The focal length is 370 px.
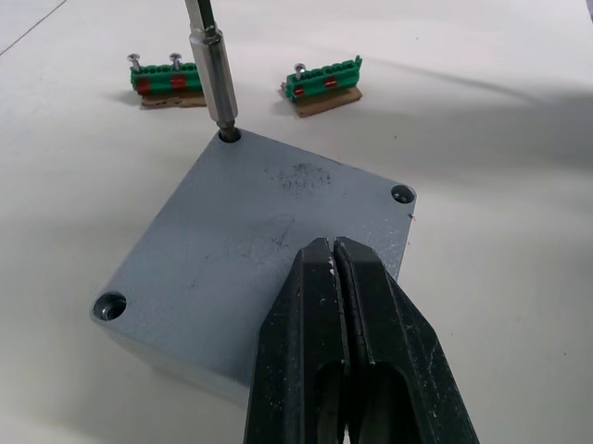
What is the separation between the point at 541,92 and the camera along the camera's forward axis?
0.830 feet

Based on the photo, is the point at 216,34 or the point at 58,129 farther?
the point at 58,129

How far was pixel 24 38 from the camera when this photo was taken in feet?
0.75

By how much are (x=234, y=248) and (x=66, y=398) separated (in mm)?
83

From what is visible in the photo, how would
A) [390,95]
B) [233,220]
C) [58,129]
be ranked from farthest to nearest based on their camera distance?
[390,95] > [58,129] > [233,220]

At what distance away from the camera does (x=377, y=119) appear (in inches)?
8.68

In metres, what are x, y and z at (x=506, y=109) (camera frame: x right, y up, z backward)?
(0.139, 0.075, -0.239)

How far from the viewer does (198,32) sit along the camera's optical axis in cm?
10.2

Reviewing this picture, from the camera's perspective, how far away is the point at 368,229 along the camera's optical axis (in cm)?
11.1

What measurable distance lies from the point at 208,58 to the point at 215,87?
10 mm

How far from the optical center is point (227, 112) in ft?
0.41

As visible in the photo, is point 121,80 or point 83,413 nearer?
point 83,413

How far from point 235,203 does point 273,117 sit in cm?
11.4

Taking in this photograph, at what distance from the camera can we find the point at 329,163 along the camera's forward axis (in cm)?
12.4

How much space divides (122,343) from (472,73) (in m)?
0.27

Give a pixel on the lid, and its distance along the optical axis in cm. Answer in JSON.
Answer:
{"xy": [270, 240], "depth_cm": 10.6}

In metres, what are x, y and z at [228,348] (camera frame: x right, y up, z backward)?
(-0.017, -0.030, -0.087)

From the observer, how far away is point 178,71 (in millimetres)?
199
